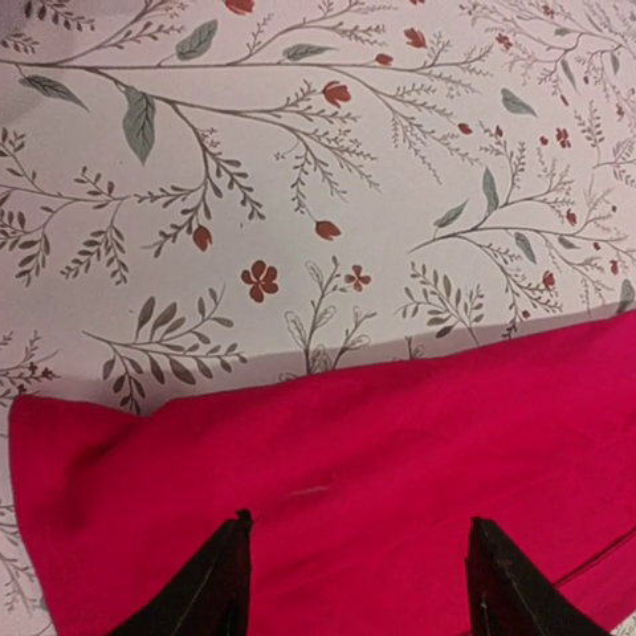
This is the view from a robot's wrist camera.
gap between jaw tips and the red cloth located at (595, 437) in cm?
It measures 22.2 centimetres.
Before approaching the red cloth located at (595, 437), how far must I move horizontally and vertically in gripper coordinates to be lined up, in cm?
It's 15.1 centimetres to the right and 9.4 centimetres down.
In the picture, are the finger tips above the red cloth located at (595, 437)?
No.
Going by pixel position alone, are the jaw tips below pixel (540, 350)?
Yes.
